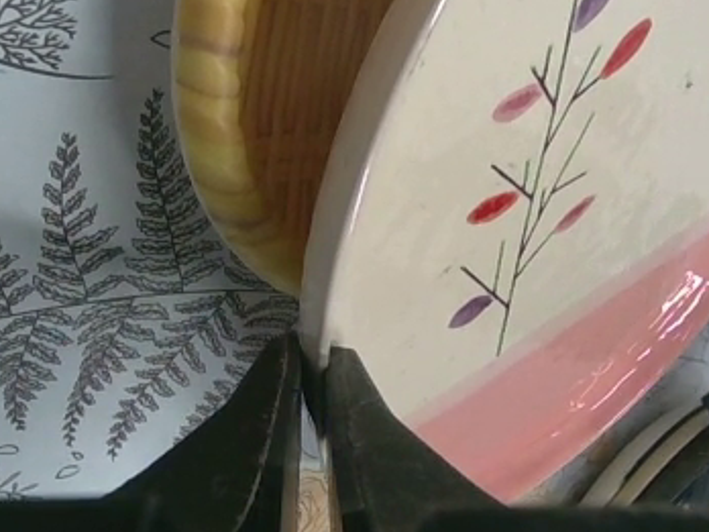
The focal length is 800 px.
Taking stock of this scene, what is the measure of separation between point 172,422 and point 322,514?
7.7cm

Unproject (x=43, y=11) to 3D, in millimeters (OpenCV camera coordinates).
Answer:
(-49, -40, 124)

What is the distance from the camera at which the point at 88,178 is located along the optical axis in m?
0.14

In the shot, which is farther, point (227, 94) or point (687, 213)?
point (687, 213)

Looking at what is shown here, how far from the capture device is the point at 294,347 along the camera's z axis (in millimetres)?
141

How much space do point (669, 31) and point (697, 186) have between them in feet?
0.21

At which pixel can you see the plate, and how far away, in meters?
(642, 76), 0.174 meters

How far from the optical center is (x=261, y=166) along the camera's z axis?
136 mm

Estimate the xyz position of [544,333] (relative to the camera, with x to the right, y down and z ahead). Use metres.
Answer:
(0.048, 0.017, 0.204)

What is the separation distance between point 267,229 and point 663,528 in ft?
0.37

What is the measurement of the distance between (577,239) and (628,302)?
5.3 cm

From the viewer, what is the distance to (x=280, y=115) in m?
0.14

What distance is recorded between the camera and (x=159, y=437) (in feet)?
0.60

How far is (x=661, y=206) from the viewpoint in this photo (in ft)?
0.70

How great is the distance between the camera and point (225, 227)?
0.446 feet

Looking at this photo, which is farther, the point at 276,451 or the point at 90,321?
the point at 90,321

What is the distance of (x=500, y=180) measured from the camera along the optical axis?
0.506ft

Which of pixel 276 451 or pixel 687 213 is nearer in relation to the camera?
pixel 276 451
